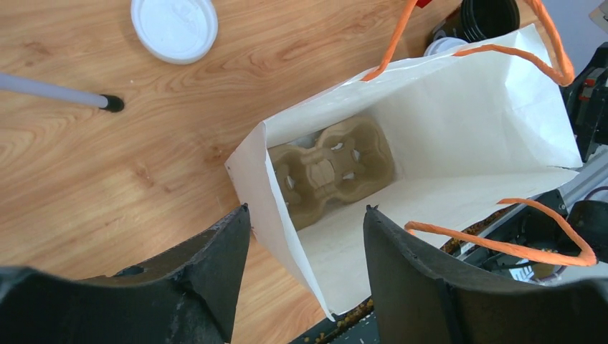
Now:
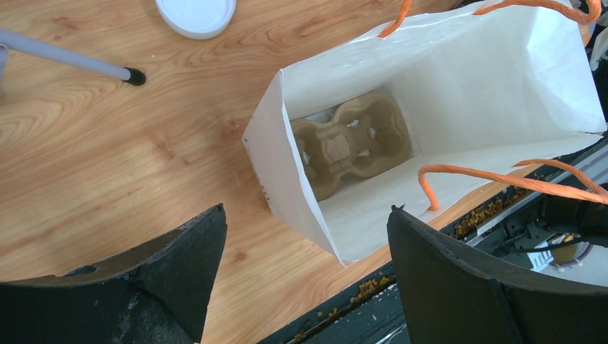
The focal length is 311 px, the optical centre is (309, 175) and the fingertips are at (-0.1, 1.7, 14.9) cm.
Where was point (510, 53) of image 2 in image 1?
[489, 89]
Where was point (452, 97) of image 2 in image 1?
[435, 125]
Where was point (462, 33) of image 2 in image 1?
[443, 67]
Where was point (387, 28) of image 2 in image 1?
[370, 73]
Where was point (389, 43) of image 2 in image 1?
[373, 83]
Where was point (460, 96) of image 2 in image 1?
[442, 125]
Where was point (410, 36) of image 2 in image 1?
[393, 77]
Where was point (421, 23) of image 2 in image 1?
[404, 66]
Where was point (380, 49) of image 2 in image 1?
[363, 89]
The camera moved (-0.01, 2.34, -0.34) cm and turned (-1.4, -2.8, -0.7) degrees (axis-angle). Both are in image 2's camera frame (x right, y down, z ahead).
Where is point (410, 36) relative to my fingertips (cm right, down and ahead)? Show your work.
In image 1: (393, 77)
Lens distortion: small
Corrected for the turn = (393, 77) rotated by (1.4, 2.8, 0.7) degrees = (412, 68)
Disparity in y = 68 − 36 = 32 px
Pixels from centre = 68 − 175 = -107 px
Depth = (focal length × move down − pixels from centre × move ahead) / disparity = (311 × 2.34 − (-107) × (-0.34)) / 32 = (727.74 − 36.38) / 32 = 691.36 / 32 = 21.6 cm
Right of the camera = (x − centre x) × depth / focal length = (410 − 309) × 21.6 / 311 = 7.0 cm
Down from the camera = (y − centre y) × depth / focal length = (36 − 175) × 21.6 / 311 = -9.7 cm
Offset = (right, down, depth) − fingertips = (7.0, -9.7, 21.6) − (-0.1, 1.7, 14.9) = (7.1, -11.4, 6.7) cm
Between the fingers? no
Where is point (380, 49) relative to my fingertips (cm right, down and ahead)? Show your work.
In image 1: (363, 89)
Lens distortion: small
Corrected for the turn = (363, 89) rotated by (1.4, 2.8, 0.7) degrees = (380, 81)
Disparity in y = 81 − 49 = 32 px
Pixels from centre = 81 − 175 = -94 px
Depth = (focal length × move down − pixels from centre × move ahead) / disparity = (311 × 2.34 − (-94) × (-0.34)) / 32 = (727.74 − 31.96) / 32 = 695.78 / 32 = 21.7 cm
Right of the camera = (x − centre x) × depth / focal length = (380 − 309) × 21.7 / 311 = 5.0 cm
Down from the camera = (y − centre y) × depth / focal length = (49 − 175) × 21.7 / 311 = -8.8 cm
Offset = (right, down, depth) − fingertips = (5.0, -8.8, 21.7) − (-0.1, 1.7, 14.9) = (5.1, -10.5, 6.8) cm
Between the fingers? no
